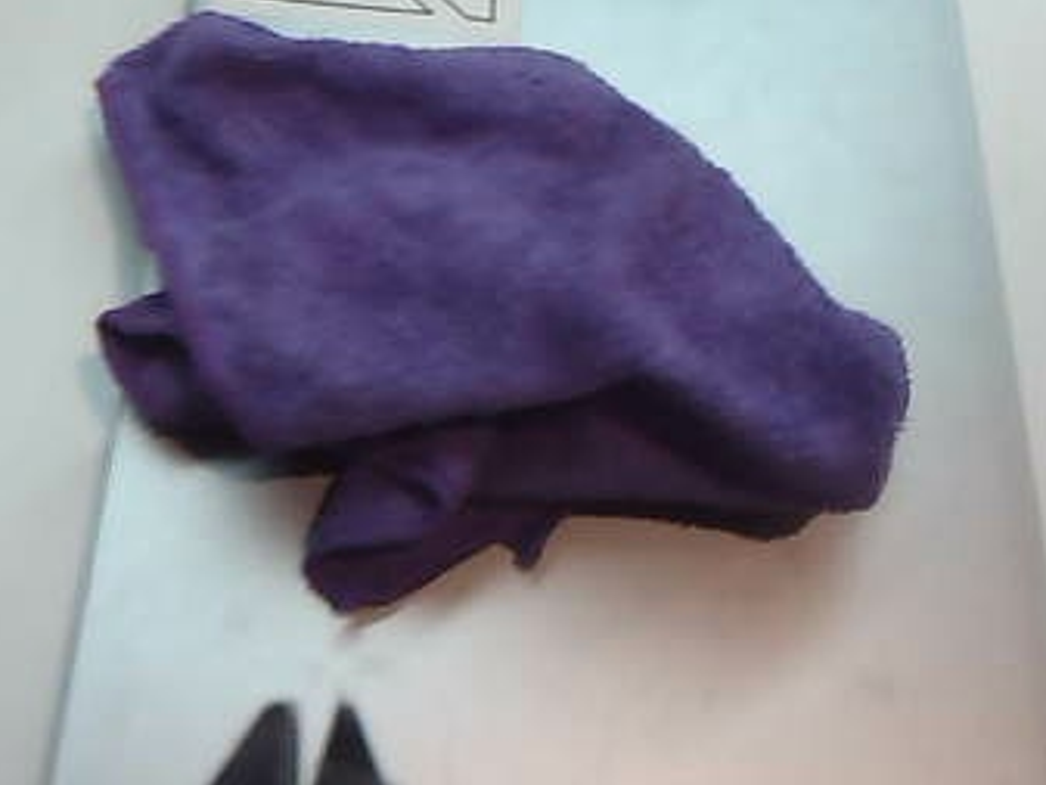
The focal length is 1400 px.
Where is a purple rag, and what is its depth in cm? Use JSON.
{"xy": [473, 293], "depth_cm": 30.1}
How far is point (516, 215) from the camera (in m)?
0.314
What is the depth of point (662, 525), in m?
0.338
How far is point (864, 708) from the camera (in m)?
0.321
